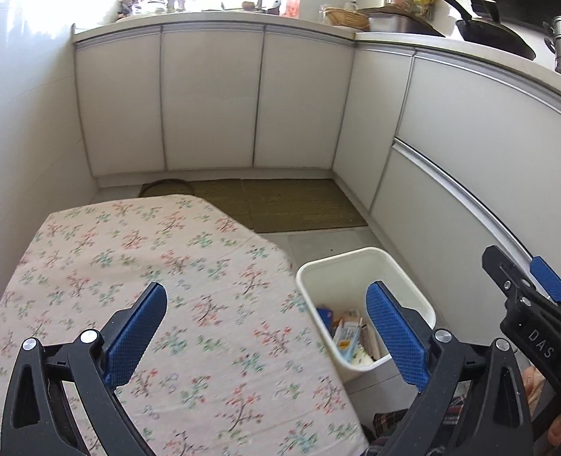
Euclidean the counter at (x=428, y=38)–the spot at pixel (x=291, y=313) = 78.9 cm
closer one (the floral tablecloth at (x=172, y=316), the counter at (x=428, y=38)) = the floral tablecloth
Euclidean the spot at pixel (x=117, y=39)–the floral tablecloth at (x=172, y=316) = 100.4 cm
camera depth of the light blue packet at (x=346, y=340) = 48.2 cm
